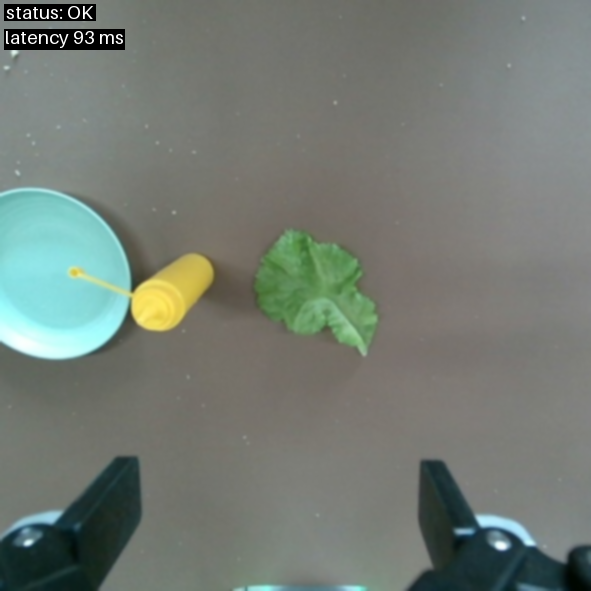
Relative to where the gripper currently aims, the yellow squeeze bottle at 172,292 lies 113 millimeters left and 34 millimeters up.
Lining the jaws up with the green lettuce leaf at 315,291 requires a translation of 15 millimeters right and 21 millimeters up.
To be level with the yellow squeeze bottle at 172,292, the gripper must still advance 264 millimeters.
